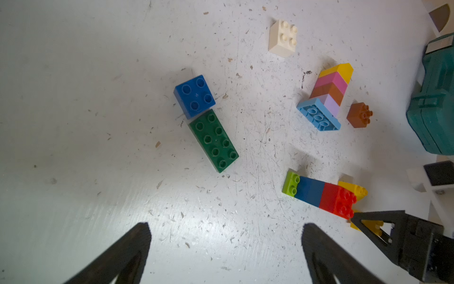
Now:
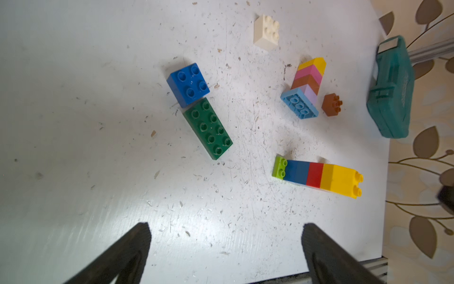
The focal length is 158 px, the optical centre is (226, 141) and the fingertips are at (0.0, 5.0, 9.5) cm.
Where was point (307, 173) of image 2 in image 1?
[321, 194]
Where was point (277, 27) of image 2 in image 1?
[295, 32]
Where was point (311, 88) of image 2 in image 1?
[333, 98]
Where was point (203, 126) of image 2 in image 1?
[207, 139]
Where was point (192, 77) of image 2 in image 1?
[197, 89]
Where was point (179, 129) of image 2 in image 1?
[184, 140]
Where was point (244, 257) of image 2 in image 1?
[246, 275]
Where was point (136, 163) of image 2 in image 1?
[140, 172]
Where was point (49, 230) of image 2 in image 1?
[58, 230]
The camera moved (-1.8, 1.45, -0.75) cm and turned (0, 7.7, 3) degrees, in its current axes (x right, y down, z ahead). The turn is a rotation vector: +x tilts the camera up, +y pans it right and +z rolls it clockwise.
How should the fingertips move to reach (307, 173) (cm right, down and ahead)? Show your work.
Match in image 1: (321, 194)
Lens distortion: small, but non-square pixels can throw off triangulation
Estimated depth ~ 22.2 cm
Right of the camera ~ 11.5 cm
Down from the camera ~ 4.2 cm
From the fingertips = (right, down, depth) - fingertips = (11.5, 4.2, 22.2) - (0.0, 5.0, 9.5) = (11.5, -0.8, 12.7) cm
Between the fingers? no
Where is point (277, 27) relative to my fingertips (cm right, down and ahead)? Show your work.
Match in image 1: (295, 32)
Lens distortion: small
Corrected for the turn = (295, 32) rotated by (0, -7.7, -3) degrees = (266, 34)
Disparity in x = 266 - 277 = -11 px
Pixels from centre = 266 - 226 = 40 px
Depth = (focal length * move right - pixels from centre * move ahead) / disparity = (158 * (-1.8) - 40 * (-0.75)) / (-11) = (-284.4 - (-30)) / (-11) = -254.4 / (-11) = 23.1 cm
Right of the camera ~ 7.5 cm
Down from the camera ~ -15.7 cm
From the fingertips = (right, down, depth) - fingertips = (7.5, -15.7, 23.1) - (0.0, 5.0, 9.5) = (7.5, -20.7, 13.6) cm
Between the fingers? no
